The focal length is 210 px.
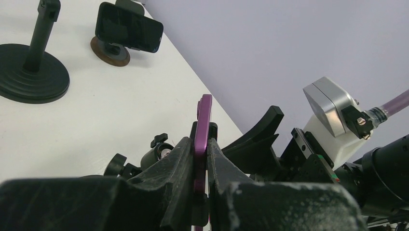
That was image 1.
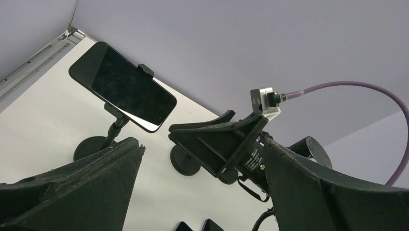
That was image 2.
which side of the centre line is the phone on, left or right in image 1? left
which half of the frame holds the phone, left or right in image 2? left
